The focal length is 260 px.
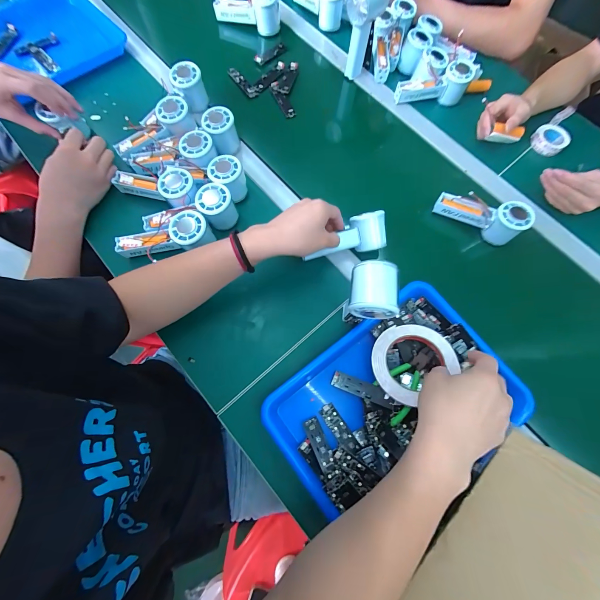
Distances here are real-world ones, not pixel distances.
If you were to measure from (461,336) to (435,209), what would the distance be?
248 millimetres

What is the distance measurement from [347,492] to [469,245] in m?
0.497

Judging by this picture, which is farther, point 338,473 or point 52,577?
point 338,473

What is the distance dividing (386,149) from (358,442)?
71.0 centimetres

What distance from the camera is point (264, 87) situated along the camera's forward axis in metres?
0.597

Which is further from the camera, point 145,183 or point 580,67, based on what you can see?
point 580,67

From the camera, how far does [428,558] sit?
25.9 centimetres

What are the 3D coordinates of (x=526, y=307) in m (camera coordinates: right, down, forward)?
(0.555, 0.017, 0.648)

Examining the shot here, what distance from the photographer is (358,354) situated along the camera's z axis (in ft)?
1.381

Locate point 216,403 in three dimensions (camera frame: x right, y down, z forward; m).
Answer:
(-0.124, 0.154, 0.393)

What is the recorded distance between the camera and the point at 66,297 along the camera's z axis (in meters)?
0.275

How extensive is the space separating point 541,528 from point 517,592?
5.8cm

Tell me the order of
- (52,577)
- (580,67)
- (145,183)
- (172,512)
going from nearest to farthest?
(52,577) < (172,512) < (145,183) < (580,67)

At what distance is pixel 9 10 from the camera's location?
597 mm

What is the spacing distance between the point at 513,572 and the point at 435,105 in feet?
2.583

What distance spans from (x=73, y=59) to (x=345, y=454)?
3.132 ft

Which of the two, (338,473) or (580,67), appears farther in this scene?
(580,67)

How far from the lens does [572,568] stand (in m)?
0.226

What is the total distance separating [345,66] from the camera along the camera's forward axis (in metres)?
0.619

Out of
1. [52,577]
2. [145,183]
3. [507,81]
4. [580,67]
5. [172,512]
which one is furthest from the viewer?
[507,81]

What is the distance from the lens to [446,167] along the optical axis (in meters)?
0.610

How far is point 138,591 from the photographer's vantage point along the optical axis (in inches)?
8.90

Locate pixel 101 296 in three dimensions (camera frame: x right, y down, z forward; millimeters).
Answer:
(-227, -4, 302)
